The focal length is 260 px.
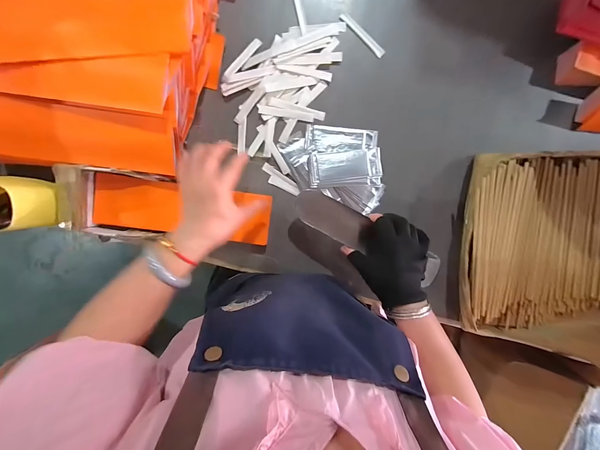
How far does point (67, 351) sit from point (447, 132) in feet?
1.950

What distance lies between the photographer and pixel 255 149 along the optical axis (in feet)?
1.448

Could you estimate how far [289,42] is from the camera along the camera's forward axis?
16.59 inches

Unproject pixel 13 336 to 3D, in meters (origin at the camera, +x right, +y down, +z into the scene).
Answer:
(-1.380, 0.537, 1.259)

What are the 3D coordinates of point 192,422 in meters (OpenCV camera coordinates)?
(-0.080, 0.148, 0.196)

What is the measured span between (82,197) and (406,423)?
500 mm

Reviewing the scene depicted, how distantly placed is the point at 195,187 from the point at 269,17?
314mm

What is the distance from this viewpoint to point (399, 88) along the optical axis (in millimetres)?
448

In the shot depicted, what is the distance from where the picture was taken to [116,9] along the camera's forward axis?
35.4cm

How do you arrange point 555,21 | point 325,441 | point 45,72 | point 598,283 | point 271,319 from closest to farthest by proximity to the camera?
point 325,441 → point 271,319 → point 45,72 → point 555,21 → point 598,283

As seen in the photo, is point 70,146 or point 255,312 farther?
point 70,146

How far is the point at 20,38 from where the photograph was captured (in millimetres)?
332

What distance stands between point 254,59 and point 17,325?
5.628 ft

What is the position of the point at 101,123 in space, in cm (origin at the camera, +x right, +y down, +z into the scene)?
(-28.7, -14.7, 37.8)

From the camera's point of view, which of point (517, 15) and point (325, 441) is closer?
point (325, 441)

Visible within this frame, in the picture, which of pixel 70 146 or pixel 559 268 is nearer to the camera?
pixel 70 146

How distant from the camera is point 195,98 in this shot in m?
0.421

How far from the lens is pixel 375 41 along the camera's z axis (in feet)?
1.420

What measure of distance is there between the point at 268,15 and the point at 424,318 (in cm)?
52.5

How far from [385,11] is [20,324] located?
1899 mm

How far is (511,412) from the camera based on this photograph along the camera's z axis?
0.521 meters

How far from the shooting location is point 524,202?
41.8 cm

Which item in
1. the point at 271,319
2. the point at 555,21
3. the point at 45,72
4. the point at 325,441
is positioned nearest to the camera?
the point at 325,441
